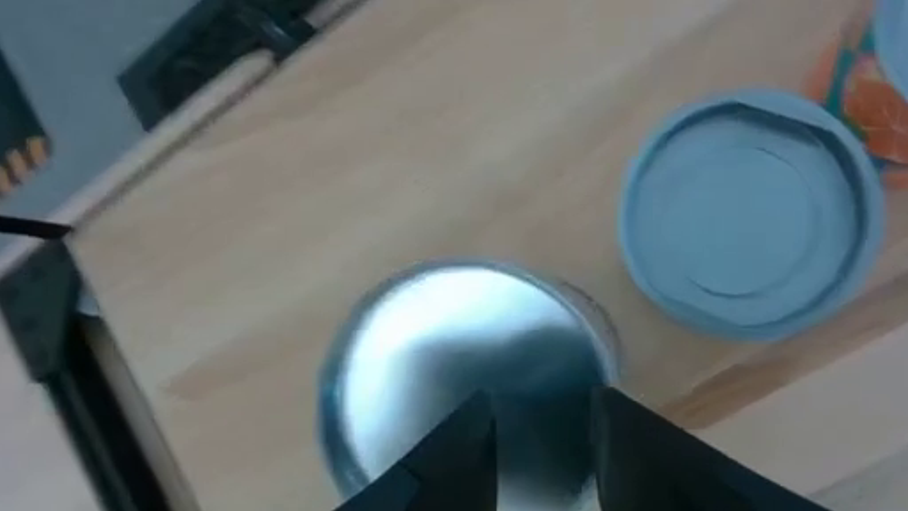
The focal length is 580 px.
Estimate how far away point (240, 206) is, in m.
0.250
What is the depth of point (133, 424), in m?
0.310
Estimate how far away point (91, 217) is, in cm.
26.9
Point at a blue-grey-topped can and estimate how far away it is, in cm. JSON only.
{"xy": [752, 204], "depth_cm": 15.3}
